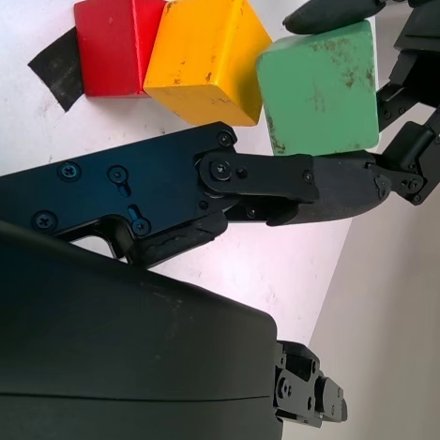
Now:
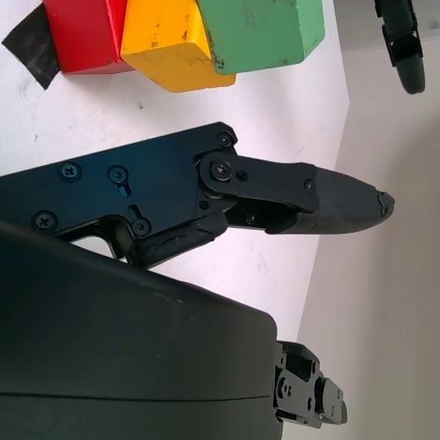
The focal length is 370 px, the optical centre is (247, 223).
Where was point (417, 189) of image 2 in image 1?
out of view
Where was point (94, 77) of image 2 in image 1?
[118, 101]
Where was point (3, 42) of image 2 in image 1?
[29, 64]
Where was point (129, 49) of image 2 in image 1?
[152, 83]
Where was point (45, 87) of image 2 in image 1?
[66, 109]
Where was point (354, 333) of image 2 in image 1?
[359, 372]
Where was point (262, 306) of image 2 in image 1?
hidden
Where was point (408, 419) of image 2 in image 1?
out of view
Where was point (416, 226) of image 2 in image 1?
[437, 268]
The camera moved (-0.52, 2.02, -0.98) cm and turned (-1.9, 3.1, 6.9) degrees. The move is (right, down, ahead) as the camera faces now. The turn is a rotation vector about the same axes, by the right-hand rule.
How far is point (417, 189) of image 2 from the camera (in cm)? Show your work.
In image 1: out of view, so can't triangulate
Depth ≈ 101.4 cm
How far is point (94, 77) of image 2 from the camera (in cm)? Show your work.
In image 1: (118, 101)
Lens distortion: small
With the camera's turn undone = (118, 101) rotated by (1.9, -3.1, -6.9) degrees = (78, 103)
Shift in y = 103 - 77 = 26 px
Pixels from centre = 103 - 223 = -120 px
Depth = (focal length × move down - pixels from centre × move ahead) / shift = (370 × 2.02 - (-120) × (-0.98)) / 26 = (747.4 - 117.6) / 26 = 629.8 / 26 = 24.2 cm
